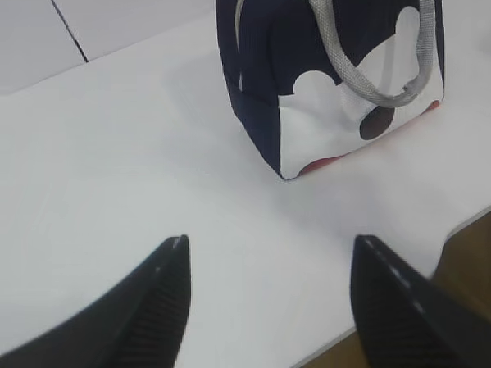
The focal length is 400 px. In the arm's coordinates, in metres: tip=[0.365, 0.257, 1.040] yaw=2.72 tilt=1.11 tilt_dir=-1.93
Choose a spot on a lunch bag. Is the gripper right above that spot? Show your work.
Lunch bag: pixel (327, 64)
Going straight down, the gripper lands: below the image
Error right in the image: about 0.039 m
Error up in the image: about 0.232 m
Image right, in the arm's axes = (cos(yaw), sin(yaw)) = (cos(2.72), sin(2.72)) = (-0.912, 0.409)
Image up, in the arm's axes = (-sin(yaw), cos(yaw)) = (-0.409, -0.912)
Move = error right * image right + error up * image up = 0.039 * (-0.912, 0.409) + 0.232 * (-0.409, -0.912) = (-0.130, -0.196) m
Target = tip + move = (0.365, 0.257) + (-0.130, -0.196) = (0.235, 0.061) m
Length of the move = sqrt((-0.130)^2 + (-0.196)^2) = 0.235 m
Lined up (within 0.02 m)? 0.235 >= 0.02, so no
